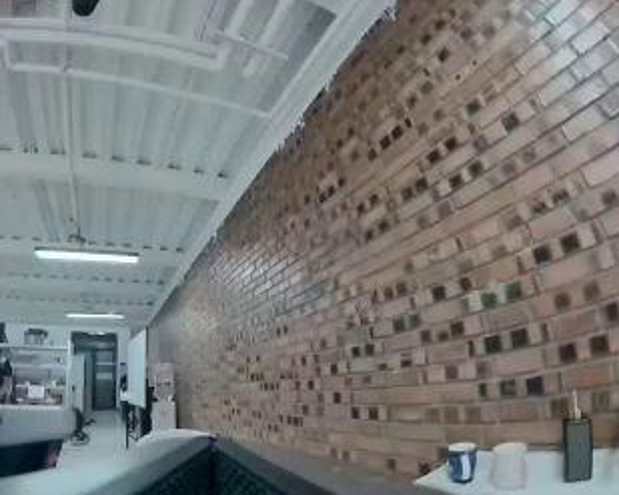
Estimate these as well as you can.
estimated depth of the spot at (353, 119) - 1.368 metres.
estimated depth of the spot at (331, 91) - 1.515 metres.
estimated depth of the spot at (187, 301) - 3.404 metres.
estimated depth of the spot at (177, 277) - 3.613 metres.
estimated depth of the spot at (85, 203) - 2.450 metres.
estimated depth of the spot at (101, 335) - 2.942 metres.
